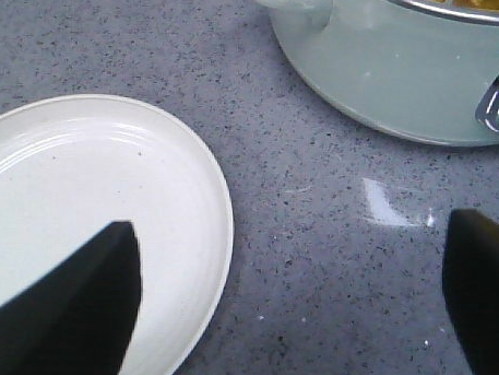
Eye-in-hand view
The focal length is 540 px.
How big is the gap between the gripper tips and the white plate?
About 26.5 cm.
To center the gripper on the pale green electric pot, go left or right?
Right.
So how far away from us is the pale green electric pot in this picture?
About 27.8 cm.
